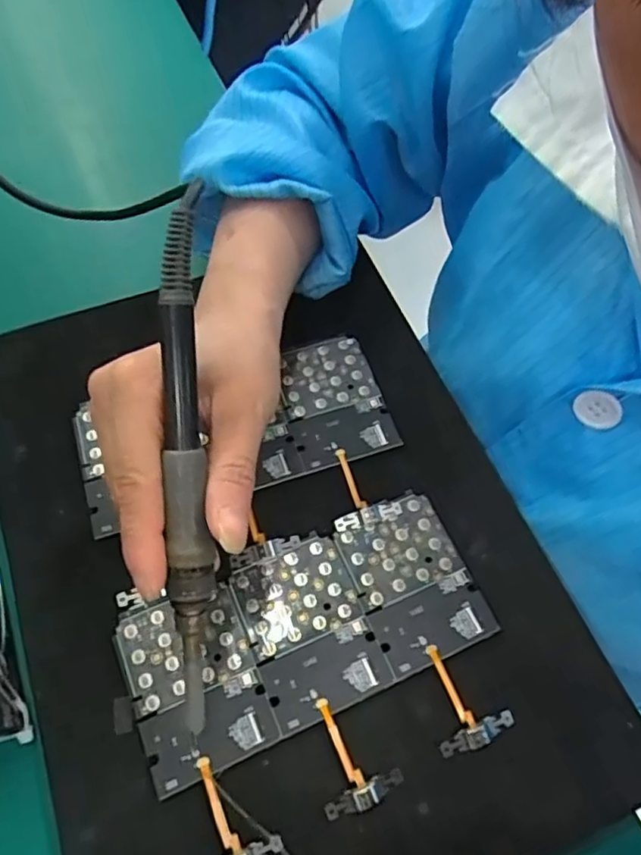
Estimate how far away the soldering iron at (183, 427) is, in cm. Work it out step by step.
Opposite edges: (176, 206), (197, 736)
Real span across the line of sight: about 20.1 cm
Apparent span = sqrt((197 - 176)^2 + (736 - 206)^2) = 530 px
Focal length: about 600 px
Depth = focal length * real span / apparent span = 600 * 20.1 / 530 = 22.8 cm
